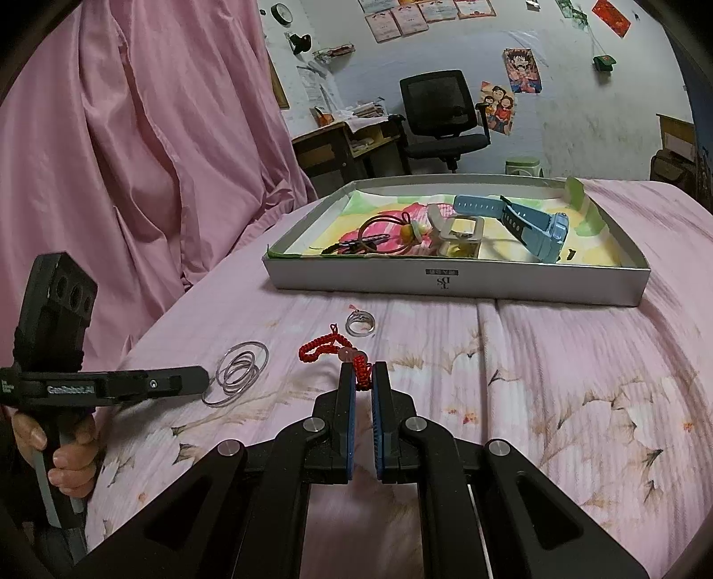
### Which has the lower depth value, the black office chair at (439, 116) or the desk at (339, 147)? Answer in a sentence.
The desk is closest.

### From this vantage point, how far off is the shallow white box at (446, 281)? Answer in a sentence.
It's 18.7 cm away.

### What's the 3D distance point (520, 273) to the desk at (339, 147)? Tell me briefly.
roughly 94.5 cm

### By what amount is point (365, 75) deeper than point (463, 445)? Answer in a sentence.
My estimate is 143.2 cm.

### Please report the distance between the lens and point (520, 273). Tell me briefly.
Approximately 16.1 cm.

